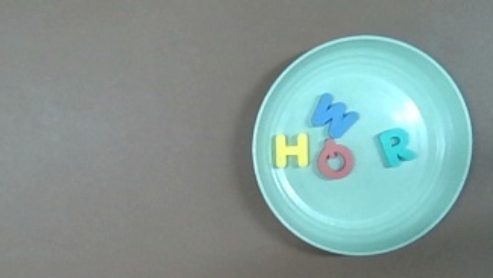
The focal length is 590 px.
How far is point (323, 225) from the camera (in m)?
0.563
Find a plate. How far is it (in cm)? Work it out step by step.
Position in the image: (361, 137)
Edges: (284, 224), (441, 67)
Apparent size = sqrt((441 - 284)**2 + (224 - 67)**2) = 222 px
Real size ~ 20.0 cm
Distance from the camera = focal length * real size / apparent size = 590 * 20.0 / 222 = 53.2 cm
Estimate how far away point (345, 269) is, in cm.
57.8
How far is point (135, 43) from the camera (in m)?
0.562
